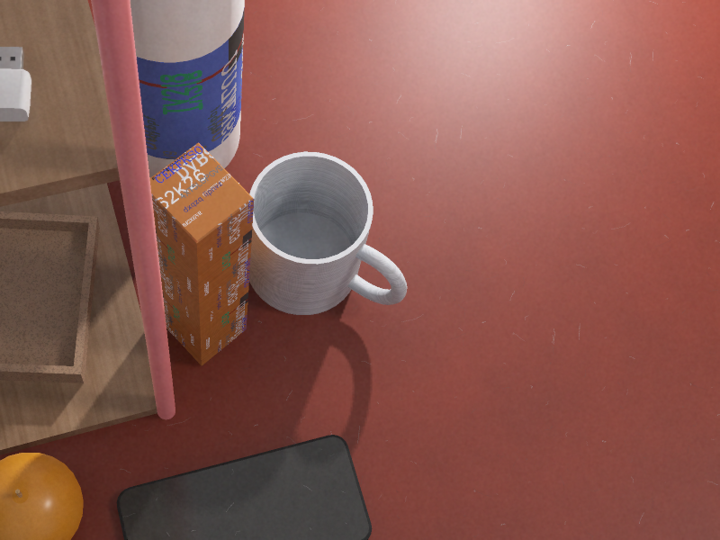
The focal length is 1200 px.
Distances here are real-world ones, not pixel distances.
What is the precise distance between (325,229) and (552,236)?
160 millimetres

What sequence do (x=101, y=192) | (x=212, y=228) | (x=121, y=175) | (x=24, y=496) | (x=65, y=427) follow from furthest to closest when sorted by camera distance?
(x=101, y=192)
(x=65, y=427)
(x=24, y=496)
(x=212, y=228)
(x=121, y=175)

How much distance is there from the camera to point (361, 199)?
75.6 cm

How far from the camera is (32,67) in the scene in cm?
47.5

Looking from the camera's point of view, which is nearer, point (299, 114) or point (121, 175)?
point (121, 175)

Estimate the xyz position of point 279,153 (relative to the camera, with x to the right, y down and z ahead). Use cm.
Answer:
(-5.7, -8.2, 84.4)

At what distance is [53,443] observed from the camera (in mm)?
746

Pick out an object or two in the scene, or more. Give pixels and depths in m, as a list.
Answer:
- box (202, 251): 0.617 m

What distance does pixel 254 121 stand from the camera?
852 mm

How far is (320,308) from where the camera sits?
792 millimetres

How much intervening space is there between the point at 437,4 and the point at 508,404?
1.034ft

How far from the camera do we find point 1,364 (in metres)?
0.73

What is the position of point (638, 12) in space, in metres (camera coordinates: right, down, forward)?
(0.215, -0.199, 0.927)

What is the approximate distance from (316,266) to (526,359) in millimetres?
170

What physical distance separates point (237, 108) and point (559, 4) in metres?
0.29

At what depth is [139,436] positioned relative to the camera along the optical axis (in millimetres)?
754

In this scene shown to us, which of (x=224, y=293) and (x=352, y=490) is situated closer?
(x=224, y=293)

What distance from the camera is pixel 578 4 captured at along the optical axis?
923mm
